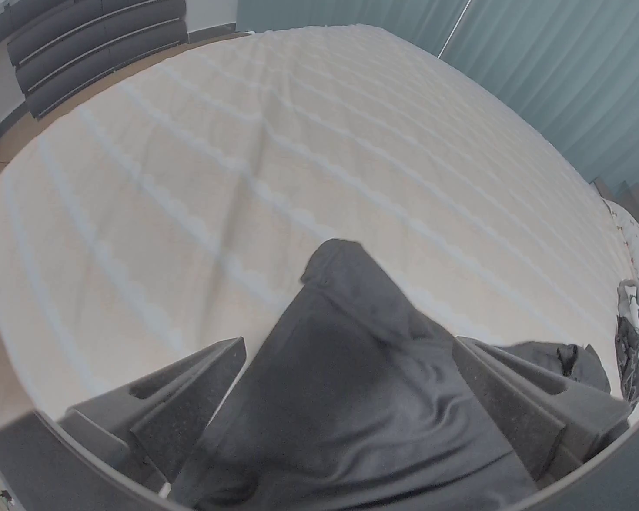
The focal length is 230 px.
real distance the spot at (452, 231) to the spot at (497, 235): 0.10 m
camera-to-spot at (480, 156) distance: 0.36 m
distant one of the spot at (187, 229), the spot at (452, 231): The spot at (452, 231)
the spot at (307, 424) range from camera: 0.15 m
